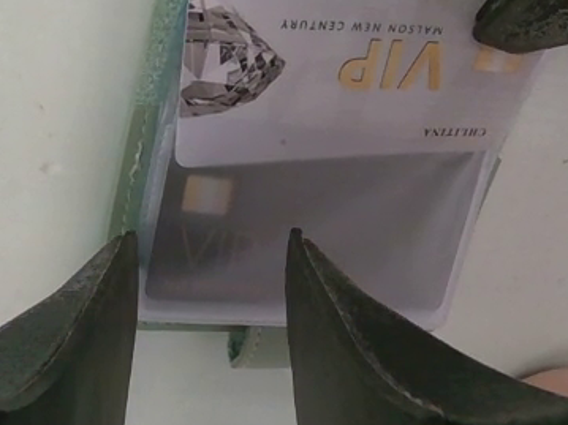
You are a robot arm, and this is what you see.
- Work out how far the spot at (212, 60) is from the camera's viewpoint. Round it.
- 13 centimetres
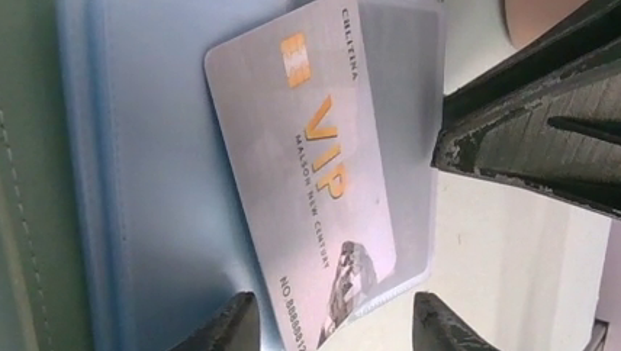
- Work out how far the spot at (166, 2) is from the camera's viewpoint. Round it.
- 11 centimetres
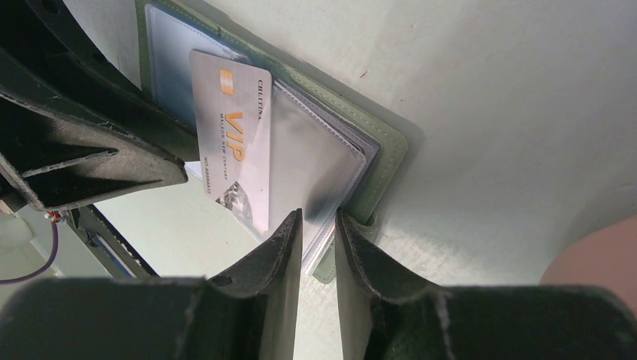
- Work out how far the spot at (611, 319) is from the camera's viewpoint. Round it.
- 3 centimetres
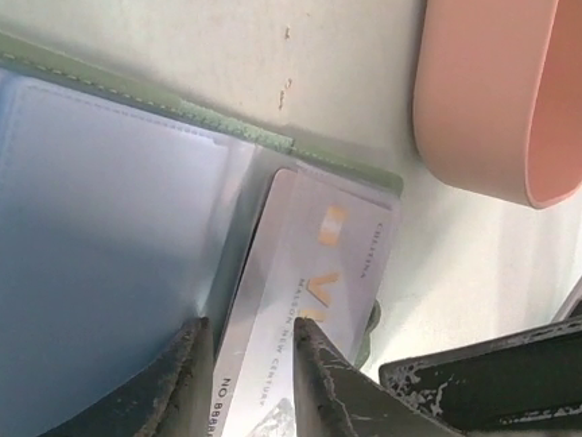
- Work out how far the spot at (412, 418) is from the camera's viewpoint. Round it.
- 8 centimetres
